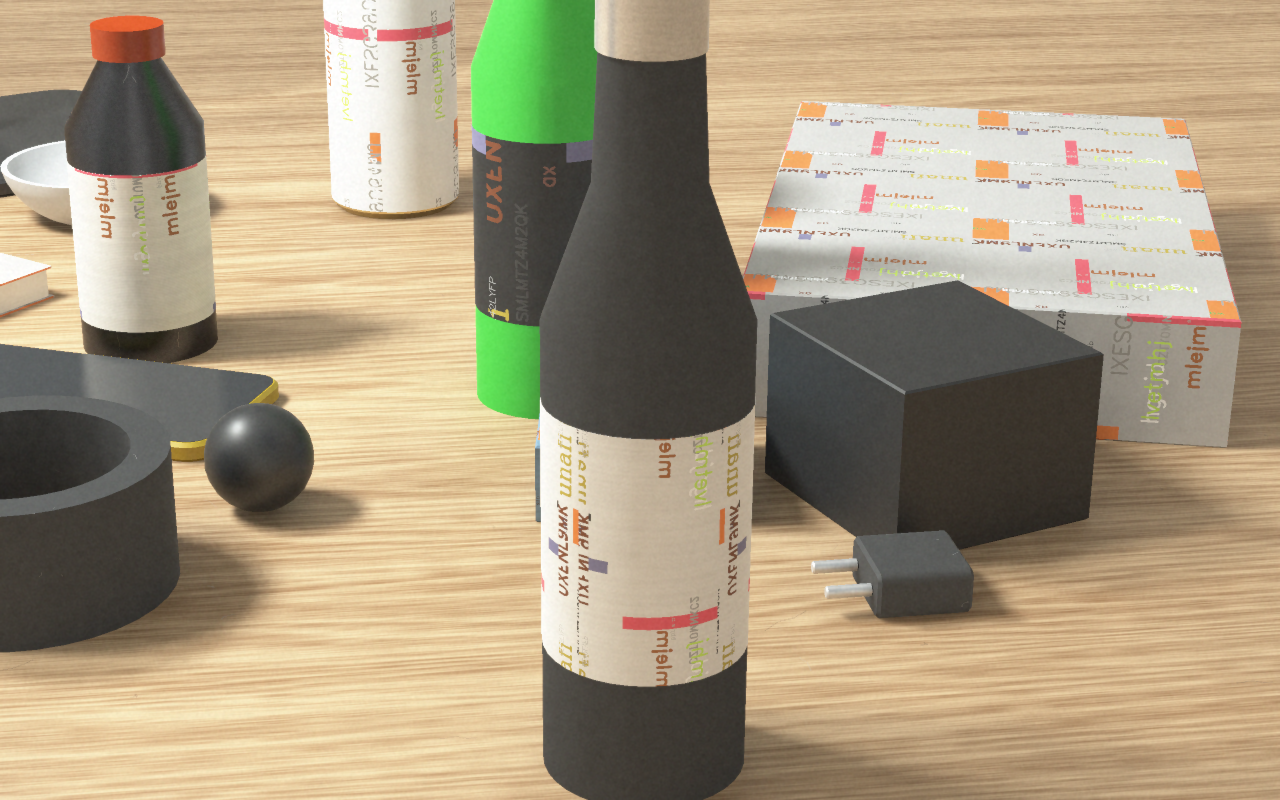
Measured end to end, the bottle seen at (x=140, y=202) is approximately 14.4 cm.
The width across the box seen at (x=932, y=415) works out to 12.2 cm.
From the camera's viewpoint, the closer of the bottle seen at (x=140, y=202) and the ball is the ball.
